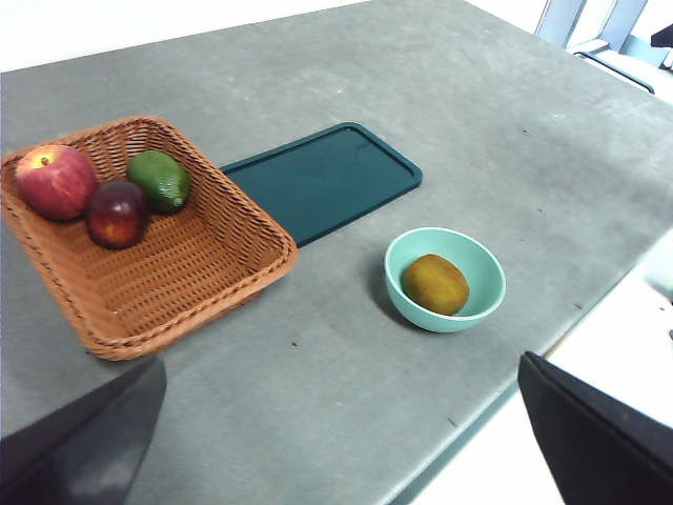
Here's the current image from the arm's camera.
Someone behind the camera has a finger on the red apple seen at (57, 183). Should I tell them to slide it right or left to reach the green fruit seen at (160, 176)?
=> Right.
If the image were rotated a full 360 degrees, which side would the red apple be on, right or left?
=> Left.
Scanning sideways across the image, starting from which edge, left or right, would the green fruit seen at (160, 176) turn up sooner?
=> Left.
